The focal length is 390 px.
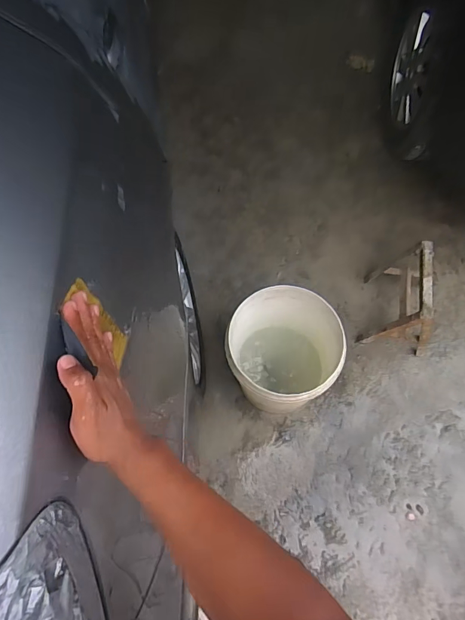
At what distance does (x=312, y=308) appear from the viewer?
1115 millimetres

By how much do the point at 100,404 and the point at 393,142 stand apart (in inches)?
67.43

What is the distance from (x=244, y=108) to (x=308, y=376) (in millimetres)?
1340

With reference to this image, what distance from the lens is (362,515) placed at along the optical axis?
1221 mm

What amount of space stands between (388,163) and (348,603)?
1627 millimetres

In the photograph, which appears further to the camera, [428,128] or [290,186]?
[290,186]

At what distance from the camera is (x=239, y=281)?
1.527 m

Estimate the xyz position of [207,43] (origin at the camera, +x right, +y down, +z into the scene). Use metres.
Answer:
(-0.119, -1.245, 1.824)

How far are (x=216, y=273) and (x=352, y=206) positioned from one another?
1.902 ft

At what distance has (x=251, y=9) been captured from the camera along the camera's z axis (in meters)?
1.769

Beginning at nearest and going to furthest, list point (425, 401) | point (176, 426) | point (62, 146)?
point (62, 146) < point (176, 426) < point (425, 401)

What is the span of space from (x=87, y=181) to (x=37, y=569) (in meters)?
0.431

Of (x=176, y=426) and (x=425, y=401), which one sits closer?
(x=176, y=426)

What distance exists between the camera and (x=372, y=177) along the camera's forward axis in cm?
175.6

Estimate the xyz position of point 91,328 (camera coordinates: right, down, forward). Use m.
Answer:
(-0.153, 0.020, 0.424)

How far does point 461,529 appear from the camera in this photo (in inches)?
46.97

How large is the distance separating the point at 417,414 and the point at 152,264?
1.092 meters

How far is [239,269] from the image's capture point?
154.0 cm

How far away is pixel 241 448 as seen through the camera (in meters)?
1.276

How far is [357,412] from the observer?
1.314m

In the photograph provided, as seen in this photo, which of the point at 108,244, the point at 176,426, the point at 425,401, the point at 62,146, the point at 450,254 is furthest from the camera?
the point at 450,254

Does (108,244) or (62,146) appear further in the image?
(108,244)

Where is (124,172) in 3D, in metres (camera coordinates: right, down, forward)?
(-0.169, -0.216, 0.612)
